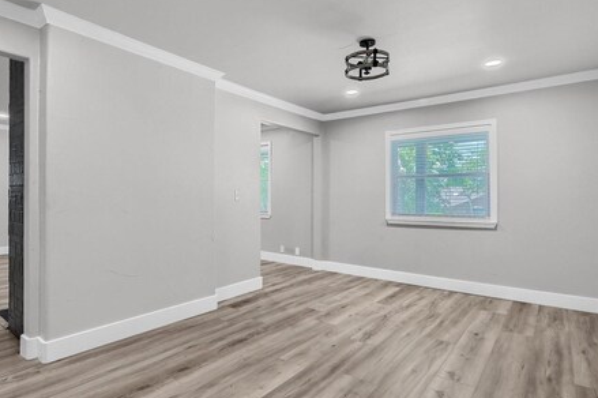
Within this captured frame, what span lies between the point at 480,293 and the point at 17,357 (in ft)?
16.1

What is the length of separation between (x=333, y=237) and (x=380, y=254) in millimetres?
798

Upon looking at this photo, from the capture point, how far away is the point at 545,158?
453 centimetres

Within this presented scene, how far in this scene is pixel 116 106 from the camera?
289 centimetres

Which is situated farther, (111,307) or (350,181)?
(350,181)

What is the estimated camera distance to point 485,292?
15.9ft

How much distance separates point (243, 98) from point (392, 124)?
2270mm

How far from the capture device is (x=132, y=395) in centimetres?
211

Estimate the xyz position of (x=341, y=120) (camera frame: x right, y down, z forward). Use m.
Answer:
(0.63, -1.26, 5.93)

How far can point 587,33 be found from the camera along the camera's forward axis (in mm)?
3293

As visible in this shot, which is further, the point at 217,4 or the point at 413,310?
the point at 413,310

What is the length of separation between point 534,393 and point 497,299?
2.39 metres

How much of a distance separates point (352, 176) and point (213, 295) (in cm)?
297

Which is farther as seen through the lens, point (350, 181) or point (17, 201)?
point (350, 181)

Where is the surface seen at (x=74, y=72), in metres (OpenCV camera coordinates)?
(-1.74, -0.98, 2.60)

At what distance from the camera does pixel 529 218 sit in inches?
181

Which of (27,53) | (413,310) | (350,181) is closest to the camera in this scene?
(27,53)

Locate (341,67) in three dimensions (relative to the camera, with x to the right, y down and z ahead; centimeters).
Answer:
(41, -138, 389)

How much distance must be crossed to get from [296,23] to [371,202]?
331cm

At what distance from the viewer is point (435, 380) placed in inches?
102

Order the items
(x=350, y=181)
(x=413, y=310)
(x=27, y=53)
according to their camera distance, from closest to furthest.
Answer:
(x=27, y=53) → (x=413, y=310) → (x=350, y=181)

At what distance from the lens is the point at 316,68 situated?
12.8ft

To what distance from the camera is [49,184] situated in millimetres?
2454
